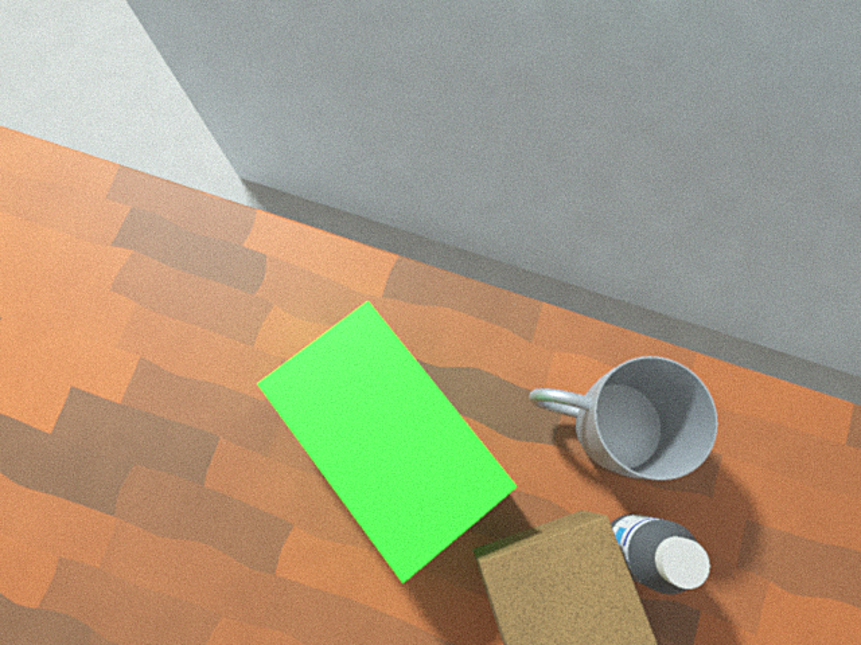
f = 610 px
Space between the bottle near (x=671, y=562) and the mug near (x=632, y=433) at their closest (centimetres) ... 2.8 cm
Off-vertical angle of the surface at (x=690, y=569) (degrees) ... 90 deg
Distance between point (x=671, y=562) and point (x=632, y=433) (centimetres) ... 13.6 cm
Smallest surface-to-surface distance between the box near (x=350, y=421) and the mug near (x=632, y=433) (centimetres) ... 5.4 cm
